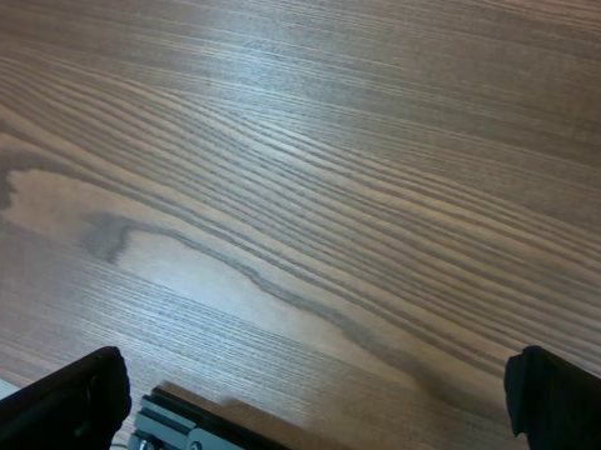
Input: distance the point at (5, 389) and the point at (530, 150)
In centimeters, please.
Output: 47.8 cm
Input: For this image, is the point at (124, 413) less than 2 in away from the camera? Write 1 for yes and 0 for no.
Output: 0
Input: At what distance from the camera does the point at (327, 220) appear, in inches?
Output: 11.8 in
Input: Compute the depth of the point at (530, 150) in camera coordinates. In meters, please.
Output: 0.262 m
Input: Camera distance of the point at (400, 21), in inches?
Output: 11.1 in
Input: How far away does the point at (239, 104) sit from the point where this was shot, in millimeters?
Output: 312 mm
